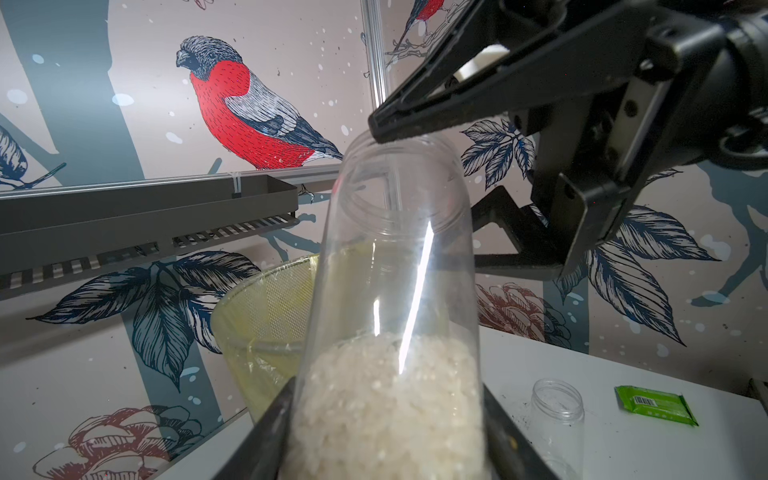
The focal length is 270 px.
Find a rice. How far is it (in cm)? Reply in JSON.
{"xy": [377, 424], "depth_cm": 6.3}
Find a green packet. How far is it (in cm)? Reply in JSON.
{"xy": [665, 405], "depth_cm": 41.1}
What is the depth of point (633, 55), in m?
0.075
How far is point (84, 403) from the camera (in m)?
0.399
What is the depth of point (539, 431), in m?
0.339
